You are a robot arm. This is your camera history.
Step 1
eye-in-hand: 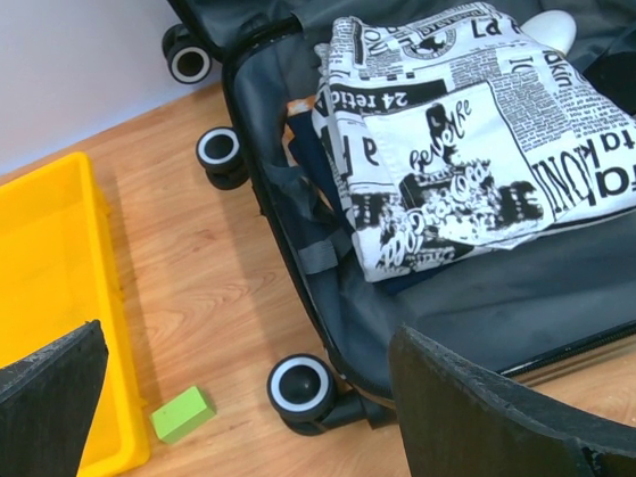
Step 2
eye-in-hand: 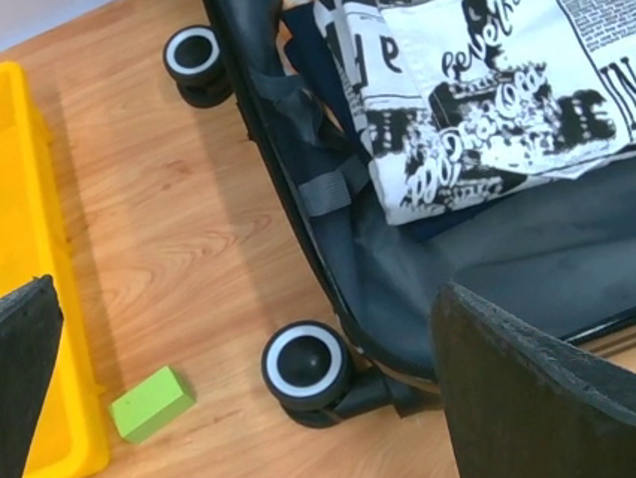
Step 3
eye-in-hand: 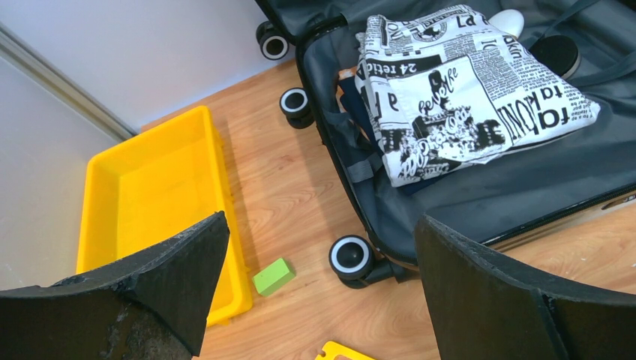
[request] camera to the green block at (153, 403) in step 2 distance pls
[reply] 16.6 inches
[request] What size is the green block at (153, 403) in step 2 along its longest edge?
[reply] 2.1 inches
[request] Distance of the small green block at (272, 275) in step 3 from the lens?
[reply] 16.7 inches
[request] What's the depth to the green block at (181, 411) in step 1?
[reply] 16.7 inches
